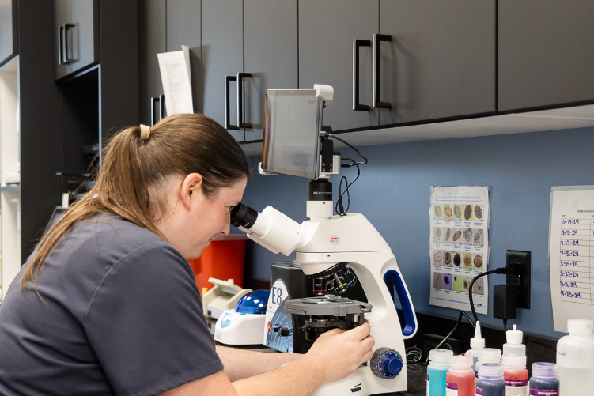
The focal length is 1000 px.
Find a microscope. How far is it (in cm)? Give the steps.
Pixel: (331, 248)
Edges: (276, 89), (380, 393)
Span in pixels = √((380 - 276)² + (393 - 89)²) = 321 px
Real span ≈ 63.2 cm
Depth = focal length · real span / span in pixels = 1000 · 63.2 / 321 = 196.9 cm
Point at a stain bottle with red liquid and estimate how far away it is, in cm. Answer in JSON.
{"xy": [460, 387], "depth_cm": 178.9}
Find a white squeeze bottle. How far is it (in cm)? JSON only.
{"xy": [580, 370], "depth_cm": 176.1}
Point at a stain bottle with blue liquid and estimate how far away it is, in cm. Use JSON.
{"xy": [437, 378], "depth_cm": 186.0}
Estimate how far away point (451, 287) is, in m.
2.270
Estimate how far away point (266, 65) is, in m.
2.303
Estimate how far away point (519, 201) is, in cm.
209.4
